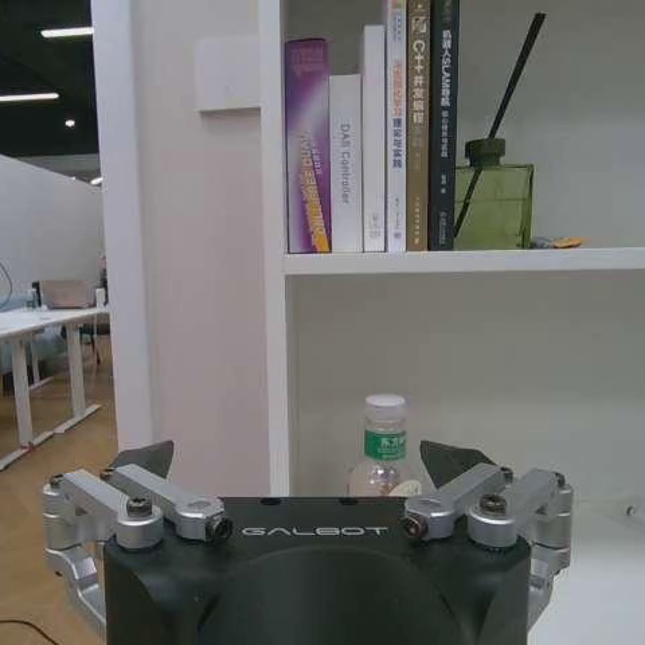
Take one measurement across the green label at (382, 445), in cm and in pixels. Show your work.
Actual size ≈ 3.8 cm
Edges: (364, 445), (405, 445)
Size in the image = 405 − 364 = 41 px
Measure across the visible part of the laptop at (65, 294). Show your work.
Actual size ≈ 40.1 cm
Edges: (40, 294), (88, 294)
Size in the image = 88 − 40 = 48 px
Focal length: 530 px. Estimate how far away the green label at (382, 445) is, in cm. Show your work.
Depth = focal length × actual size / size in the image = 530 × 3.8 / 41 = 49.1 cm
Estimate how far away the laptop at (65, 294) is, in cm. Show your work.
Depth = focal length × actual size / size in the image = 530 × 40.1 / 48 = 442.8 cm
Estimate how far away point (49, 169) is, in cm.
609.1
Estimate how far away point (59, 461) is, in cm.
286.9
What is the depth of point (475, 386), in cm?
70.9
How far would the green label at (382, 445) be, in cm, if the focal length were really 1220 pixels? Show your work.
Depth = focal length × actual size / size in the image = 1220 × 3.8 / 41 = 113.1 cm
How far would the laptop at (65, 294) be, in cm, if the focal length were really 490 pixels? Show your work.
Depth = focal length × actual size / size in the image = 490 × 40.1 / 48 = 409.4 cm
